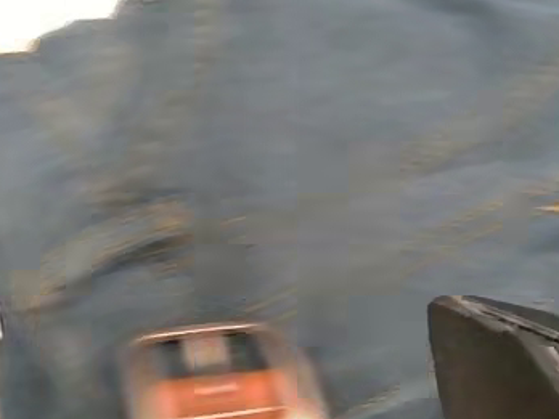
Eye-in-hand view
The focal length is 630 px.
Judging by eye, the point at <29, 238> is 18.7 centimeters from the camera.
For the point at <529, 313> versus the point at <227, 342>, the deeper object is the point at <227, 342>.
Along the camera's viewing axis, the point at <493, 158> is 20.8 centimeters out.
In the real scene, the point at <29, 238> and the point at <227, 342> are separated by 7.4 centimeters, point to point.
The point at <294, 259> sits 19.0 centimeters from the camera.
Measured from the camera, the point at <0, 161> is 20.7 centimeters away.
